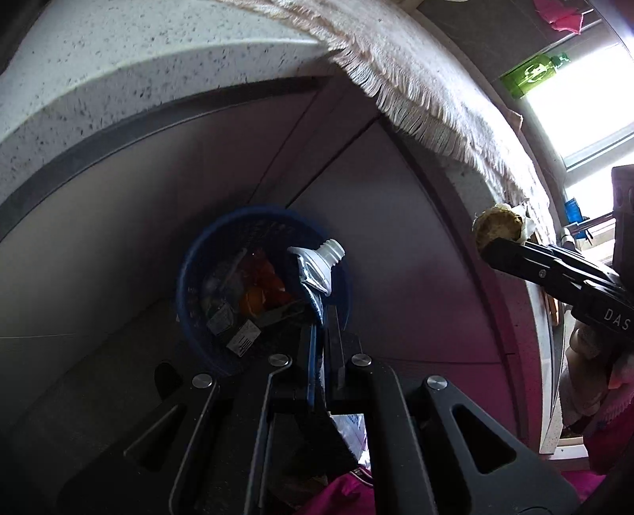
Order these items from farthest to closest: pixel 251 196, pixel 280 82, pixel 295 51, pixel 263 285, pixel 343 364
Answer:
1. pixel 263 285
2. pixel 251 196
3. pixel 280 82
4. pixel 295 51
5. pixel 343 364

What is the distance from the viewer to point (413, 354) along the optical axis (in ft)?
1.29

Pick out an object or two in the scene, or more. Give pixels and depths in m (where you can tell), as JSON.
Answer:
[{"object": "round blue mesh bin", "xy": [190, 277]}, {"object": "flattened silver toothpaste tube", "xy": [313, 273], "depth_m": 0.117}]

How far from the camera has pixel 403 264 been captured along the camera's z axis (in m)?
0.31

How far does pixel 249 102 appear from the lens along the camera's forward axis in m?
0.15

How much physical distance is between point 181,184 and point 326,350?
18.6 cm

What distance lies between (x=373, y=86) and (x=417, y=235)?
0.19 meters

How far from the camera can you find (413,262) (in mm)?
299

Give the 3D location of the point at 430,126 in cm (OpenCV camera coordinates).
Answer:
(8.6, -9.5, 15.4)

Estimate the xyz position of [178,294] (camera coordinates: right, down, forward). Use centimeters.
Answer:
(-15.8, 4.9, 24.4)

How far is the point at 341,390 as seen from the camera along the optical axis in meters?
0.07

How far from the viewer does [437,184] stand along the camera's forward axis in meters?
0.22

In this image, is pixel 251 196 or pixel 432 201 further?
pixel 251 196

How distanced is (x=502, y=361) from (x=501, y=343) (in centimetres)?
4.3

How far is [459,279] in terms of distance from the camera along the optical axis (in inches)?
10.18

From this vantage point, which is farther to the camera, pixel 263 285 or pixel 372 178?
pixel 263 285

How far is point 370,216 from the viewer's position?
0.31 m

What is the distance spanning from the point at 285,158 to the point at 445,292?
28.2 cm
